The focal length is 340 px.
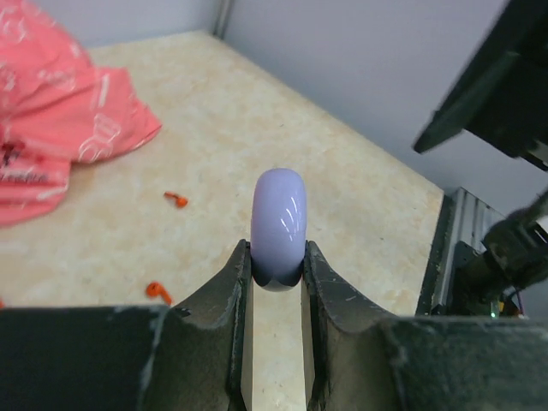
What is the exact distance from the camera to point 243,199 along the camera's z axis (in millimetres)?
493

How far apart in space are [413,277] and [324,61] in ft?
1.770

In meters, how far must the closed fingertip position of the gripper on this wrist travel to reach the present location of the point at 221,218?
0.313

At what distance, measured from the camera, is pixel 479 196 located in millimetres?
773

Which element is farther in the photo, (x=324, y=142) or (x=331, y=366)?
(x=324, y=142)

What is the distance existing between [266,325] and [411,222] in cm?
37.0

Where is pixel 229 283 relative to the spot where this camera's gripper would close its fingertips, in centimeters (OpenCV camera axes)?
(-1.5, 0.3, -5.3)

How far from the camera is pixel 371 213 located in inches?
23.17

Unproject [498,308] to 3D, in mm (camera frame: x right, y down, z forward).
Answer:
(354, 165, 531)

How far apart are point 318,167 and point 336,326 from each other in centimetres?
57.1

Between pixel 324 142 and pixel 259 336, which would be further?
pixel 324 142

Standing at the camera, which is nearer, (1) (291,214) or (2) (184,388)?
(2) (184,388)

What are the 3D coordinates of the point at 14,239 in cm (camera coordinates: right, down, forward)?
(-26.5, 3.3, 33.3)

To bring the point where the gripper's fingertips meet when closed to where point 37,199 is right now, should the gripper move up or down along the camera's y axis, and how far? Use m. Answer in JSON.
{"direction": "up", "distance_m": 0.026}

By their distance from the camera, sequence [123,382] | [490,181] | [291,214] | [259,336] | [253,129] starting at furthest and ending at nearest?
[490,181] > [253,129] > [259,336] > [291,214] > [123,382]

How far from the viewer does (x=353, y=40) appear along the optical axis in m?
0.738

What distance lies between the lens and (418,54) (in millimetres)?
689

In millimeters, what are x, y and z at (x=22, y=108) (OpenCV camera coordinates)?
(-281, -107, 363)

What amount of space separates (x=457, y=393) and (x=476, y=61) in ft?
0.629

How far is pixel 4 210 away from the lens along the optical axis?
0.335m

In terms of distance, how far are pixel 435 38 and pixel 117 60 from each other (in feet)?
2.017

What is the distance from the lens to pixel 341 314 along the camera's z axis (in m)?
0.073

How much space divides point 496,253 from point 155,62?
0.678 metres

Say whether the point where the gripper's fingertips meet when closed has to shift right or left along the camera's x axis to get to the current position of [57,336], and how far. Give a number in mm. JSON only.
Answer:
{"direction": "left", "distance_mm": 23}

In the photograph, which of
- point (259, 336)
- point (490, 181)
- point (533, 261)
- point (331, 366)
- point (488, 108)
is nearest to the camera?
point (331, 366)

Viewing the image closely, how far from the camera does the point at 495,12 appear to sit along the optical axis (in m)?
0.599

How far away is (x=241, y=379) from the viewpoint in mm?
92
